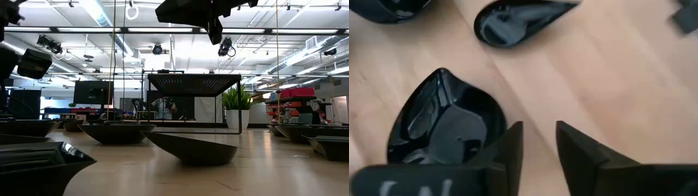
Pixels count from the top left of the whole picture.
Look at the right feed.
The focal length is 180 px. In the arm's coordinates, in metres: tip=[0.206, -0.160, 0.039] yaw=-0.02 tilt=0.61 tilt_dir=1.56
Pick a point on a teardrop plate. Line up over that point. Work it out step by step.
Teardrop plate: pixel (444, 128)
Spot straight below the gripper: (536, 135)
Offset right in the image ≈ -0.074 m
Offset up in the image ≈ 0.005 m
Image right, in the arm's axes = (cos(yaw), sin(yaw)) = (cos(-0.02), sin(-0.02)) = (1.000, -0.020)
Image up, in the arm's axes = (-sin(yaw), cos(yaw)) = (0.020, 1.000)
Move = offset right × image right + offset up × image up = -0.074 × (1.000, -0.020) + 0.005 × (0.020, 1.000) = (-0.074, 0.006) m
Target = tip + move = (0.206, -0.160) + (-0.074, 0.006) = (0.132, -0.154) m
Length of the move = √((-0.074)² + 0.006²) = 0.074 m
Lined up before moving (within 0.02 m)? 0.074 ≥ 0.02, so no
